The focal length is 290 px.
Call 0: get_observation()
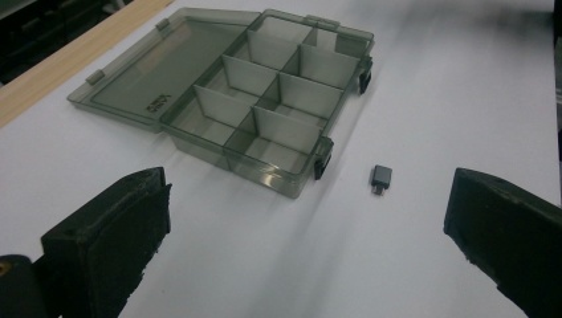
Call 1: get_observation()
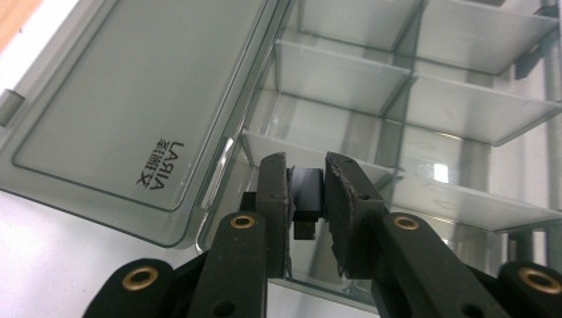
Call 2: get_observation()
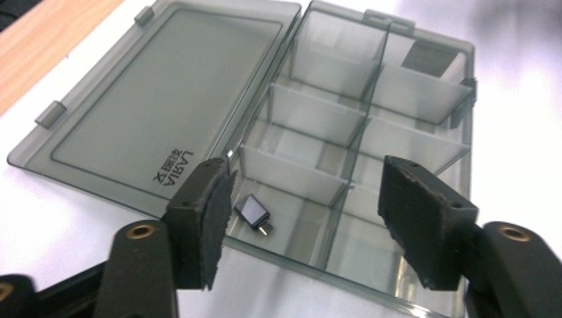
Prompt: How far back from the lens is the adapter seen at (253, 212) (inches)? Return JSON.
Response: {"estimate_in": 7.1}

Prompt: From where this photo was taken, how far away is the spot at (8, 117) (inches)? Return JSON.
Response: {"estimate_in": 8.2}

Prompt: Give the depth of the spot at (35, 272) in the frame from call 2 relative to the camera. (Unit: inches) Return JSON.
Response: {"estimate_in": 6.4}

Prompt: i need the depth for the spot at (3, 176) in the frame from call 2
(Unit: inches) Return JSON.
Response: {"estimate_in": 7.4}

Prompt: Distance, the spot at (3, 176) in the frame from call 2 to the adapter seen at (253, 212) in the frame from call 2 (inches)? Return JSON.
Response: {"estimate_in": 6.6}

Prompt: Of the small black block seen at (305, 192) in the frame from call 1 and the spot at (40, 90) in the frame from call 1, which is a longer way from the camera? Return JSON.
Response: {"estimate": "spot at (40, 90) in the frame from call 1"}

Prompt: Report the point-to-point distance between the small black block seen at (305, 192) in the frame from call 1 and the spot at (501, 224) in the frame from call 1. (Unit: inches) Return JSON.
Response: {"estimate_in": 3.8}

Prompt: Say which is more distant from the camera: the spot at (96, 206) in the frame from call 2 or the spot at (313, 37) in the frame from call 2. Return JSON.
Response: {"estimate": "spot at (313, 37) in the frame from call 2"}

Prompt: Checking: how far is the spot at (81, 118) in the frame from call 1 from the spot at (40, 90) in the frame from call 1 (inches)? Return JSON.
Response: {"estimate_in": 1.3}

